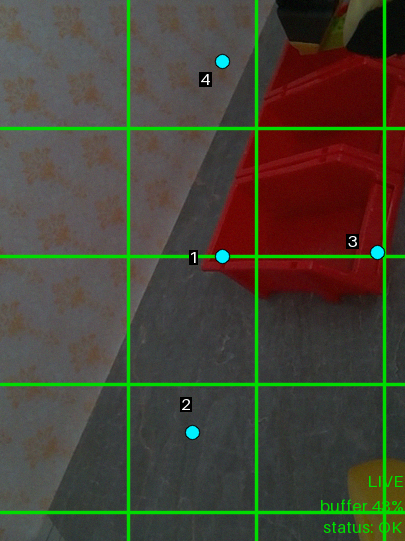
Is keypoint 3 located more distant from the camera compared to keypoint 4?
No.
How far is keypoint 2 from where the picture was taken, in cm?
45.6 cm.
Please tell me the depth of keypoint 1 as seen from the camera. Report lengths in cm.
45.2 cm.
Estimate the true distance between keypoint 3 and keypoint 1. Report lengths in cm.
16.4 cm.
